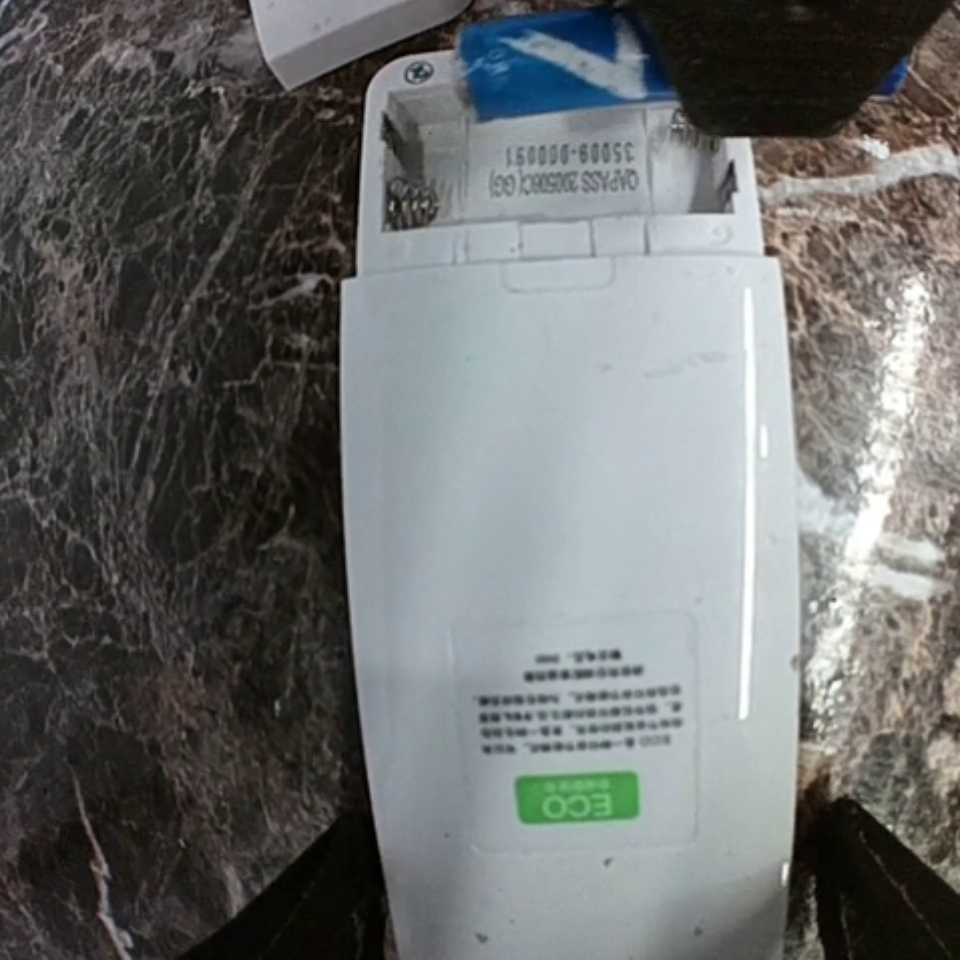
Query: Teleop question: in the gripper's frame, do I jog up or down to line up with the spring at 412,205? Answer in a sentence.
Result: In gripper coordinates, pointing straight at the spring at 412,205 requires the gripper to move up.
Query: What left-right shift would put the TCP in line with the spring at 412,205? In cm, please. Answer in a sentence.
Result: The lateral shift required before the jaws line up with the spring at 412,205 is 2.6 cm to the left.
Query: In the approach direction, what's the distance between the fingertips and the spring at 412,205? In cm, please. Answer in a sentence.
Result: The spring at 412,205 lies ahead of the gripper tips, along the gripper axis, by 3.1 cm.
